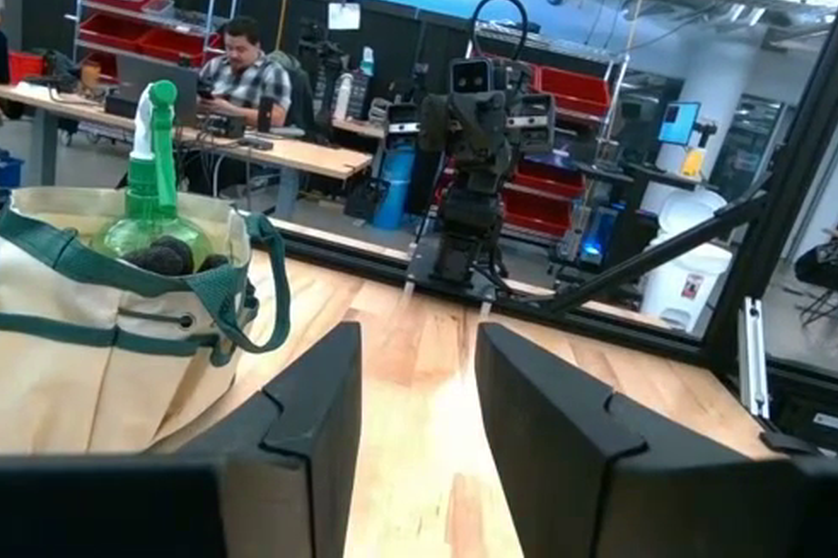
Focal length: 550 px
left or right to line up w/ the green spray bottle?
left
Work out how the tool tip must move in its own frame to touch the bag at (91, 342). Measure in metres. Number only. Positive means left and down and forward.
(+0.155, +0.083, +0.153)
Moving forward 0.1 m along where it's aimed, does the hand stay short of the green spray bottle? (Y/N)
Y
